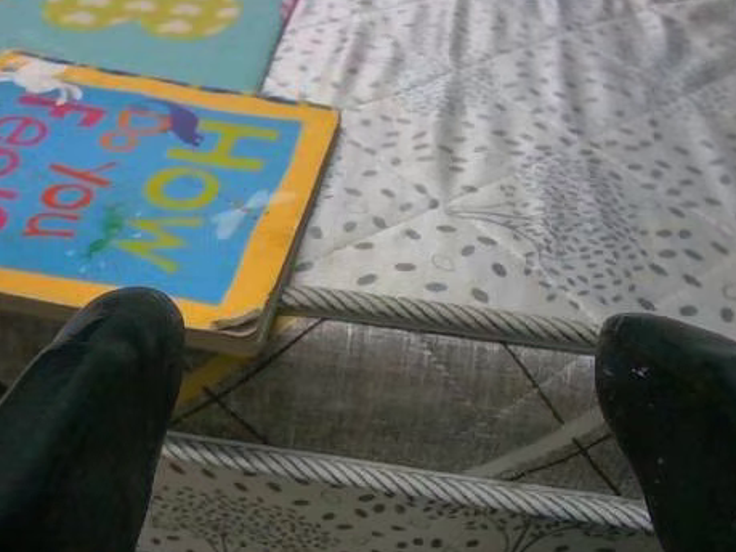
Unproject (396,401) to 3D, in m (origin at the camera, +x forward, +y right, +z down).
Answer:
(0.254, 0.011, 0.049)

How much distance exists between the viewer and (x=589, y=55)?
0.433m

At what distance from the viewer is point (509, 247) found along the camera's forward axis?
11.29 inches

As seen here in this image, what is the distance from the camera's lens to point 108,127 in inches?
12.13

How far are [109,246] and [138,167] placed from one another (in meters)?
0.054

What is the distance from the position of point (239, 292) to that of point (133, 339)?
157 mm

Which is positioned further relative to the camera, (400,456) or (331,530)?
(331,530)

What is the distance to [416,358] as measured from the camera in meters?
0.251

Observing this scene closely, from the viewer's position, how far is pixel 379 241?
0.285 m

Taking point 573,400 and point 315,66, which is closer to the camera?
point 573,400

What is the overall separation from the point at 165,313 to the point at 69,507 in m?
0.036

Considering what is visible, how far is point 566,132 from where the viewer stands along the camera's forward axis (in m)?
0.361

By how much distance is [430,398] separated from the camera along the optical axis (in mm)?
254

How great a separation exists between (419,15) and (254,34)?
4.72 inches

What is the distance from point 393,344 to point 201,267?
0.079 m

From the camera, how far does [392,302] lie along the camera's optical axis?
25.7 cm

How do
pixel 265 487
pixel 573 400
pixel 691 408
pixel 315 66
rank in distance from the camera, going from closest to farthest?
1. pixel 691 408
2. pixel 573 400
3. pixel 265 487
4. pixel 315 66

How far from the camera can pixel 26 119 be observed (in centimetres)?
30.5

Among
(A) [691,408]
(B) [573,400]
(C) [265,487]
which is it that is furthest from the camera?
(C) [265,487]

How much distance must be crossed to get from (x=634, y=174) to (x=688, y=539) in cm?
29.1

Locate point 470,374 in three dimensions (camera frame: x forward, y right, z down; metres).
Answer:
(0.251, 0.039, 0.038)

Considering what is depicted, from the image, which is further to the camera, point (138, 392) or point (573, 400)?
point (573, 400)

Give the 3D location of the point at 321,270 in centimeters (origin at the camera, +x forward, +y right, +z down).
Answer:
(27.0, -1.9, -0.2)
